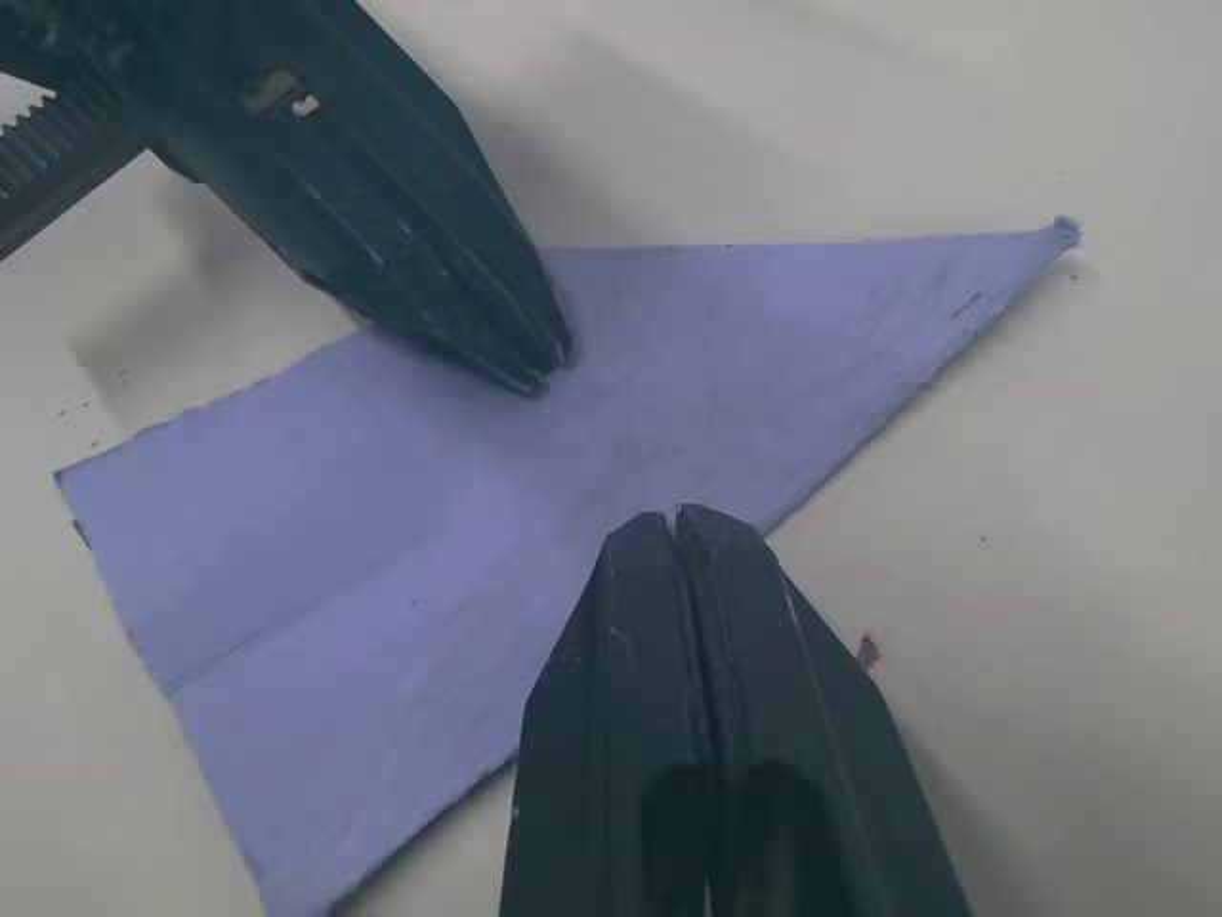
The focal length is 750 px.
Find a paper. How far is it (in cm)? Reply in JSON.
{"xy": [346, 554], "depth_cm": 10.9}
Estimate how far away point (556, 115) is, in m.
0.16
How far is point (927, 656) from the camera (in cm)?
9.3
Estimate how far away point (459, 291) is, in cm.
10.7
